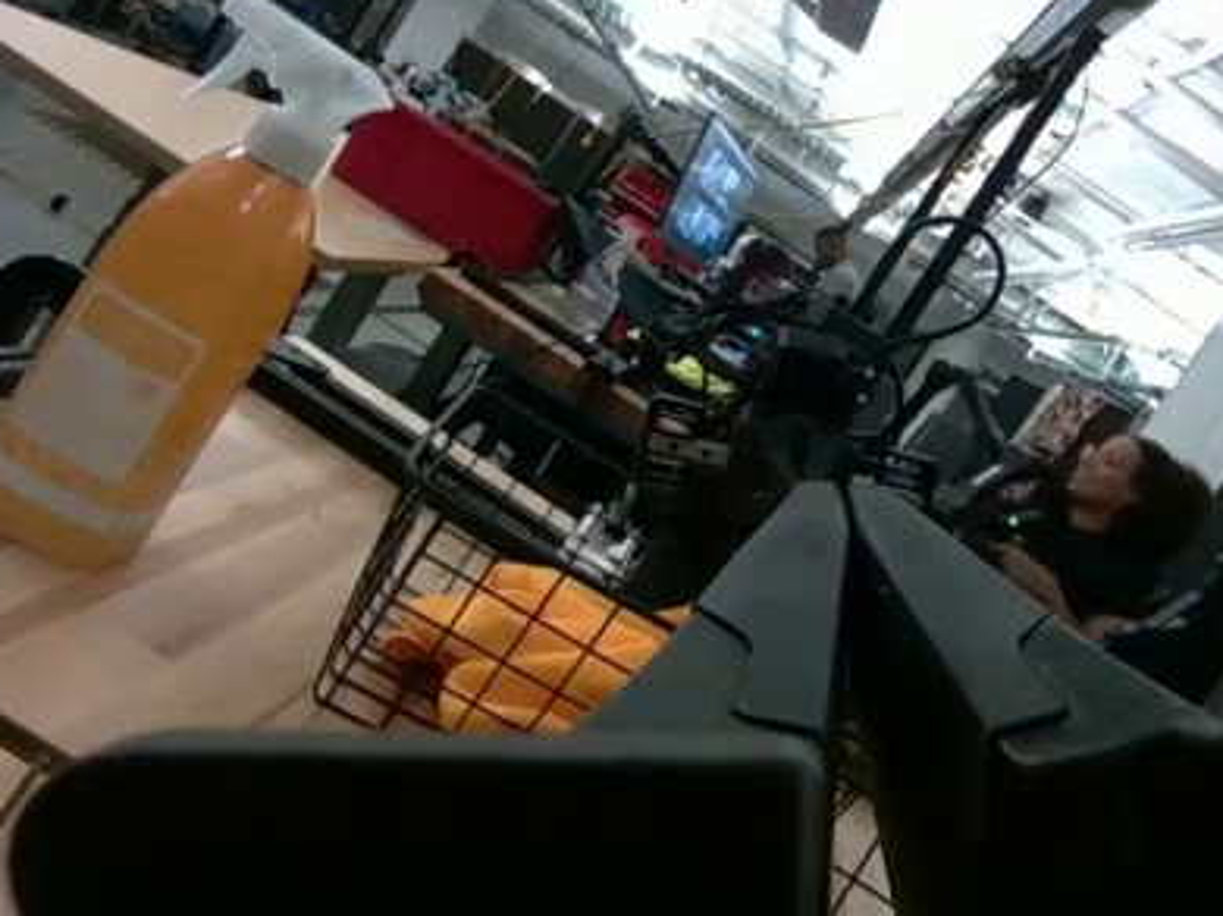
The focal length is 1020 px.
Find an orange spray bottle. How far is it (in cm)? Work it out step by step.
Location: (177, 315)
Edges: (41, 552), (323, 38)
Apparent size = sqrt((323 - 41)**2 + (552 - 38)**2) = 586 px
True size ~ 26.0 cm
Distance from the camera = focal length * true size / apparent size = 1020 * 26.0 / 586 = 45.3 cm
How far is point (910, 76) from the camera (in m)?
4.950
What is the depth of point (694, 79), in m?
5.084
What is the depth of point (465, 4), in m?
5.015
